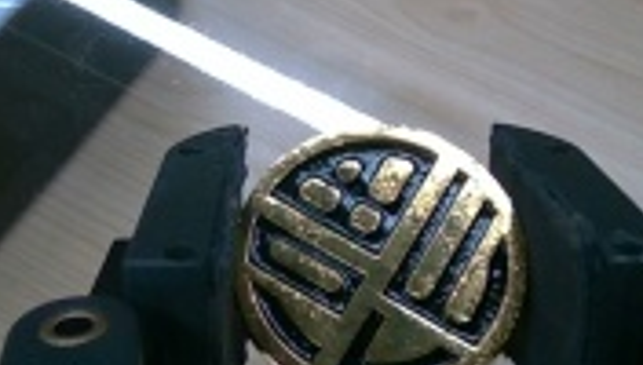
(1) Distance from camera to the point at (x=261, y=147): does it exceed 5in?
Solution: yep
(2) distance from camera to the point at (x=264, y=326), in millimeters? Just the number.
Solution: 87
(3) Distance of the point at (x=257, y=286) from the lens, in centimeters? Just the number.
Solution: 8.8
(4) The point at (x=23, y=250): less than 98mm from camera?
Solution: nope
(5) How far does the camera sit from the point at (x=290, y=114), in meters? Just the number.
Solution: 0.252
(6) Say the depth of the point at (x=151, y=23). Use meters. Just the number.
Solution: 0.259
